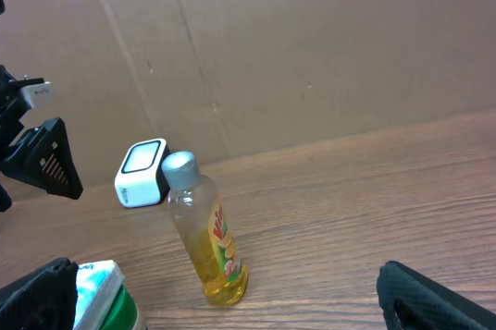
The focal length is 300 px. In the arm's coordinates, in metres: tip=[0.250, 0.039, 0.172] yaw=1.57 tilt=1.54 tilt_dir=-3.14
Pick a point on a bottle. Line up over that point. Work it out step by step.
Bottle: pixel (207, 238)
Where the gripper would land: below the picture
Error right in the picture: about -0.056 m
Error up in the picture: about 0.154 m
Picture right, in the arm's axes = (cos(yaw), sin(yaw)) = (cos(1.57), sin(1.57)) = (0.001, 1.000)
Picture up, in the arm's axes = (-sin(yaw), cos(yaw)) = (-1.000, 0.001)
Move = error right * picture right + error up * picture up = -0.056 * (0.001, 1.000) + 0.154 * (-1.000, 0.001) = (-0.154, -0.056) m
Goal = tip + move = (0.250, 0.039) + (-0.154, -0.056) = (0.096, -0.017) m
Length of the move = sqrt((-0.154)^2 + (-0.056)^2) = 0.164 m
Lined up before the move (within 0.02 m)? 0.164 >= 0.02, so no
